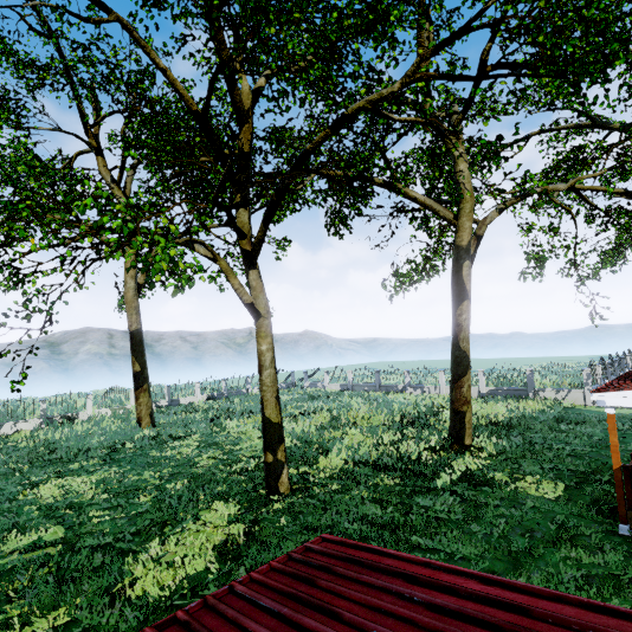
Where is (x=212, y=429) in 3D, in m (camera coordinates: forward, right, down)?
(23.45, -6.63, 7.19)

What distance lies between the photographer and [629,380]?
10588 mm

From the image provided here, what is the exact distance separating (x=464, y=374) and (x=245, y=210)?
1095cm

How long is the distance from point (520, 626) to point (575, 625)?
0.21 meters

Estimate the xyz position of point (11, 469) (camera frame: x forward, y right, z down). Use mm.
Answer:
(16425, -14107, 7093)

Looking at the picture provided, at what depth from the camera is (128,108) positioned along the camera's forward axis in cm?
2239

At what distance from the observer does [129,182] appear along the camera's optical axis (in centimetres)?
2607

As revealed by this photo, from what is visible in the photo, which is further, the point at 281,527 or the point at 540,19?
the point at 540,19

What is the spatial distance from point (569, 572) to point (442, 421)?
13.3 metres

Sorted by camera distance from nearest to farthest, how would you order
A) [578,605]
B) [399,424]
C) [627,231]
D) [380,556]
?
[578,605], [380,556], [399,424], [627,231]

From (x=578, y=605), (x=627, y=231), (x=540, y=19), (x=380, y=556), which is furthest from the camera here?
(x=627, y=231)

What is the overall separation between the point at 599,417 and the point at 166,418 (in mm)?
26127

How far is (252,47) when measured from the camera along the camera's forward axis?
9.84 m

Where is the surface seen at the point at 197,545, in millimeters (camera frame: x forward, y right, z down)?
(8826, -2892, 5536)

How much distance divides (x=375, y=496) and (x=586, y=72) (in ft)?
53.1

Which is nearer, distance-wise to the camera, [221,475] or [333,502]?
[333,502]

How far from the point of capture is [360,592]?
2.07 metres

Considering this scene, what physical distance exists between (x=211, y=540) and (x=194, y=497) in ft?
11.5

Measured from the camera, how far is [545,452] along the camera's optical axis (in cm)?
1509

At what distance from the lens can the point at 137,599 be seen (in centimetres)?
695

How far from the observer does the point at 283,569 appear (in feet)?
7.87

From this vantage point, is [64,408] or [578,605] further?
[64,408]

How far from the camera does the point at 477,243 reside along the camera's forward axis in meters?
17.0
